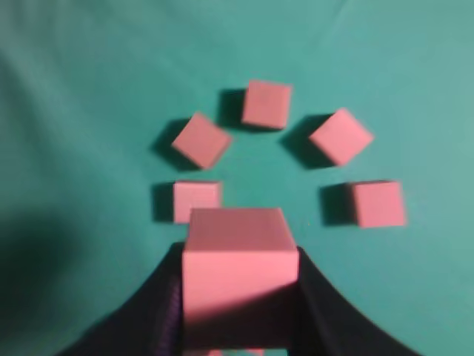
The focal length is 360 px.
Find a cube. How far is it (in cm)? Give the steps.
Position in the image: (341, 137)
Edge pixels: (325, 121), (357, 154)
Apparent size = √((357 - 325)² + (154 - 121)²) = 46 px
Actual size ≈ 3.1 cm
Depth = focal length · actual size / apparent size = 360 · 3.1 / 46 = 24.3 cm
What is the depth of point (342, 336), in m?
0.07
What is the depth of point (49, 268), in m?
0.28
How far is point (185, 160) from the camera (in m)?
0.28
